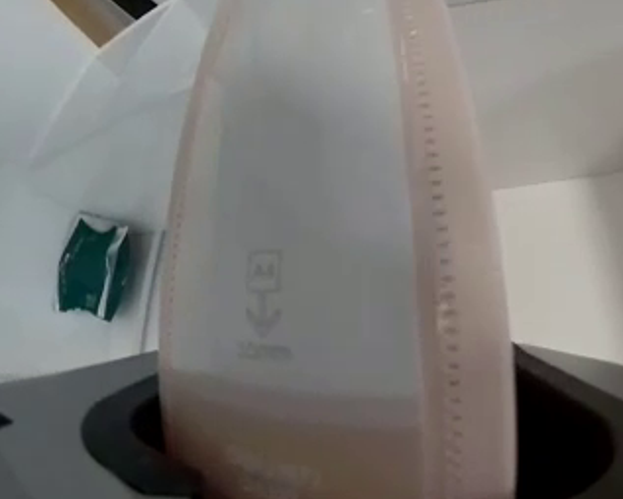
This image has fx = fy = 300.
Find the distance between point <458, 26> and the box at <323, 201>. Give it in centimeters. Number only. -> 13.7
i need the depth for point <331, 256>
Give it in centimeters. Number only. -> 7.6
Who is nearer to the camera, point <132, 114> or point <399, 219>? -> point <399, 219>
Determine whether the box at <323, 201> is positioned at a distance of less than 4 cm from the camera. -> nope
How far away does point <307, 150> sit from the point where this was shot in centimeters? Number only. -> 8.2
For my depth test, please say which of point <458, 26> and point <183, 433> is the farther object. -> point <458, 26>
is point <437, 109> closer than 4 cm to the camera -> nope
